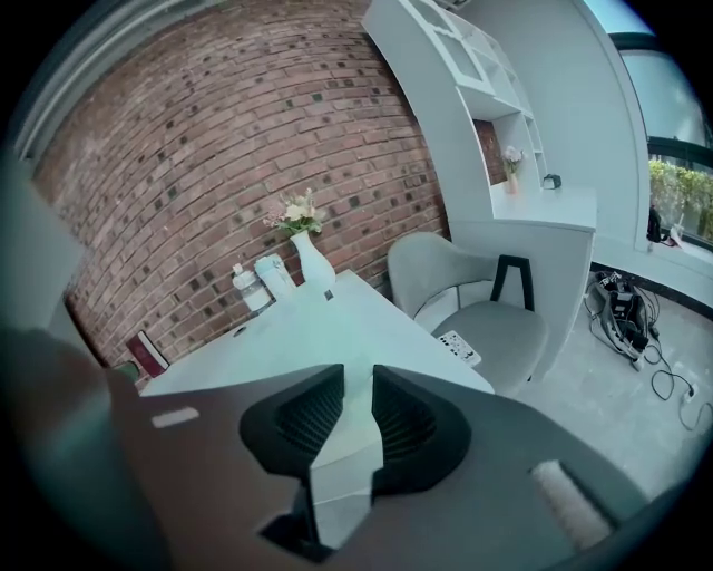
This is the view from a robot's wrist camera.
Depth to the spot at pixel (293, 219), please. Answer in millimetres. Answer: 416
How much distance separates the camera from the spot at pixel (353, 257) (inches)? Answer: 27.2
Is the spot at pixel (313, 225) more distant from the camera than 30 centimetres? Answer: yes
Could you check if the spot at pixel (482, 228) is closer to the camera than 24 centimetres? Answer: no
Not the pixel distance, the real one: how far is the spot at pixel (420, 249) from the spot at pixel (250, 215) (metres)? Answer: 0.638
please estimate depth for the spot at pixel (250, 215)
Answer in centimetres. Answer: 51.3
